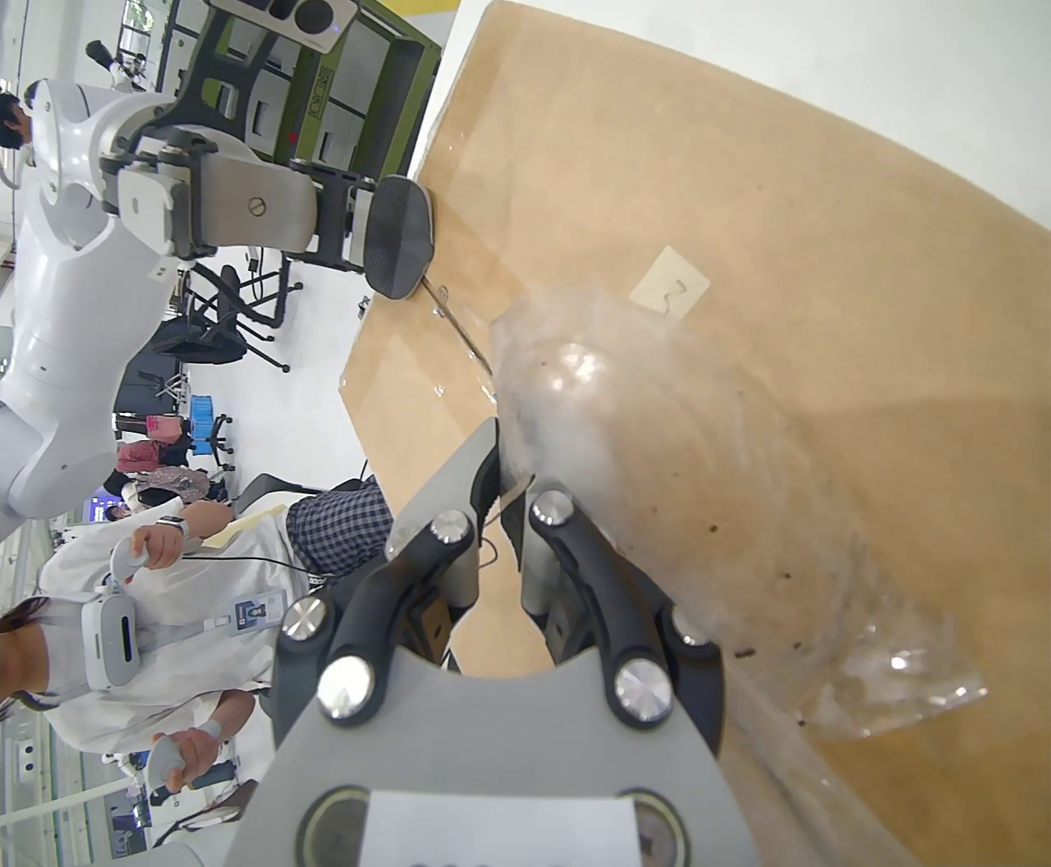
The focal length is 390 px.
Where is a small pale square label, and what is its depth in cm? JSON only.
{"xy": [670, 283], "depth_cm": 11.8}
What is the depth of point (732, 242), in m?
0.106
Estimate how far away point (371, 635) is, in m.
0.063
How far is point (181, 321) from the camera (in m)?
2.295
